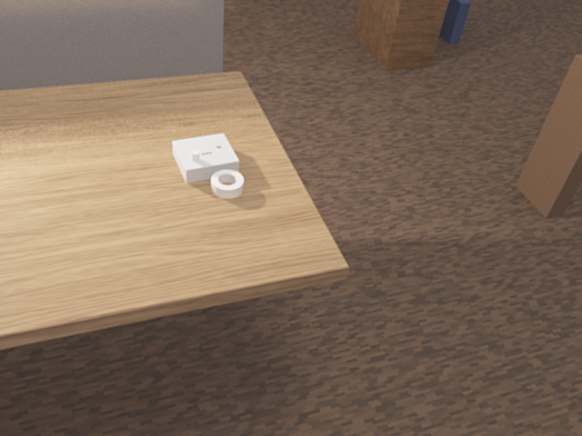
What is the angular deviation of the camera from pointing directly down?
48 deg.
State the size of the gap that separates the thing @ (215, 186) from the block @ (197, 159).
0.6 cm.
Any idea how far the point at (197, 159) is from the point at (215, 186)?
6.4 cm.
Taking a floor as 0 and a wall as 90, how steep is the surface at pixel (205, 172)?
89 deg.
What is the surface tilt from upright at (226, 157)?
89 deg.
